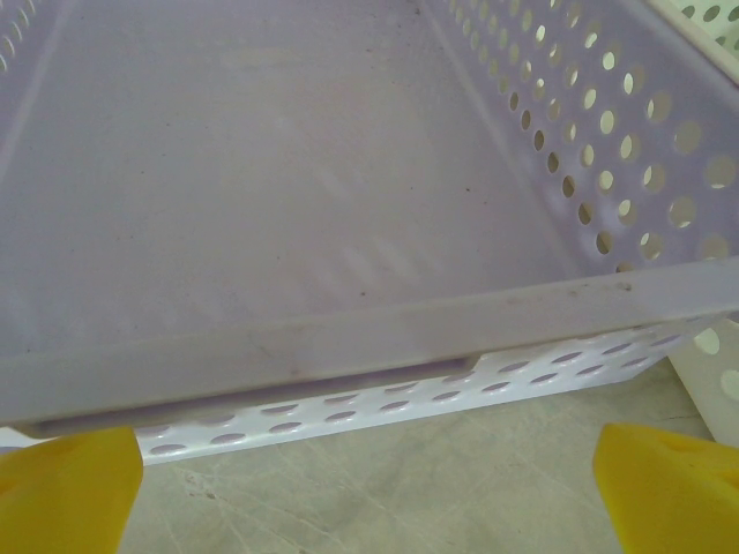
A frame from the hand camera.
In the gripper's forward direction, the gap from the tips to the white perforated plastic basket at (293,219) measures 11 cm.
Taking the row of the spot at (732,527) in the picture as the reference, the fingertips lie above it.
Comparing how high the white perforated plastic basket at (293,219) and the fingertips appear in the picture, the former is higher.
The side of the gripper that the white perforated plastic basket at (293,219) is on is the left.
